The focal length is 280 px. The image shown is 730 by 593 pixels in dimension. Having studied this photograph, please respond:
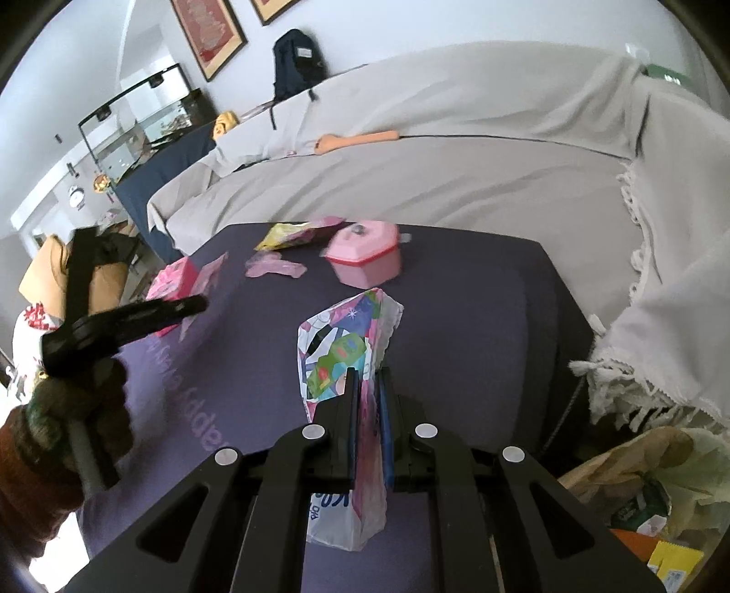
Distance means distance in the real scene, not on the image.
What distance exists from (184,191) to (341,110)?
51.33 inches

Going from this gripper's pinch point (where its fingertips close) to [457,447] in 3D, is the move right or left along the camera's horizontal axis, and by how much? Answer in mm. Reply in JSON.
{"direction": "right", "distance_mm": 25}

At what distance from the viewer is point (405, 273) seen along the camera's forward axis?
0.812ft

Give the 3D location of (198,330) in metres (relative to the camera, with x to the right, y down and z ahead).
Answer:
(-0.193, 0.028, 0.286)

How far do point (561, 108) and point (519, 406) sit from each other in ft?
2.318

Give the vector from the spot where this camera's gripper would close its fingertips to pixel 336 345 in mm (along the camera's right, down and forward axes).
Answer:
(-14, -18, 2)

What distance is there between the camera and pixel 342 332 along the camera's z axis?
0.131 metres

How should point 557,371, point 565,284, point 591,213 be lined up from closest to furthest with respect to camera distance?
point 557,371 < point 565,284 < point 591,213

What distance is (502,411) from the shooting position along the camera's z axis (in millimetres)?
139

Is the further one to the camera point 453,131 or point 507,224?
point 453,131

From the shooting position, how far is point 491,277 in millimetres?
212

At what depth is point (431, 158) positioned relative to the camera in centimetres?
52.3

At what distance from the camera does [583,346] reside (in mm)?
190

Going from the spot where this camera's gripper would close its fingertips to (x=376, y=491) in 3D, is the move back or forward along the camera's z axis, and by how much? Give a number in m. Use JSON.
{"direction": "back", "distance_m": 0.029}

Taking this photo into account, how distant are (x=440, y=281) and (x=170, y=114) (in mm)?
2609

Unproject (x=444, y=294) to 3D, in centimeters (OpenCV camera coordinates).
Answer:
(6.2, -0.9, 21.5)

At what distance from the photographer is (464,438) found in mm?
133

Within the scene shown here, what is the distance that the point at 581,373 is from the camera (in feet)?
0.582

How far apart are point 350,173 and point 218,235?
1.062 ft

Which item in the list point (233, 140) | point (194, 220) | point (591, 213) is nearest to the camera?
point (591, 213)

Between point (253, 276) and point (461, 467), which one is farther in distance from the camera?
point (253, 276)

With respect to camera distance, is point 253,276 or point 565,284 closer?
point 565,284

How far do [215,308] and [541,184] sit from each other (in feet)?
1.622

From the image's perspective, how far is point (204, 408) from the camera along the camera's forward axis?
19.9 centimetres

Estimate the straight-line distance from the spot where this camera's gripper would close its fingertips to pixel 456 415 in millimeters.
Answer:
57

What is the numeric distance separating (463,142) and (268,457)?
700 millimetres

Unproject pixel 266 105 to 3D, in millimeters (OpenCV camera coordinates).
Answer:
(-510, -1037, 1115)
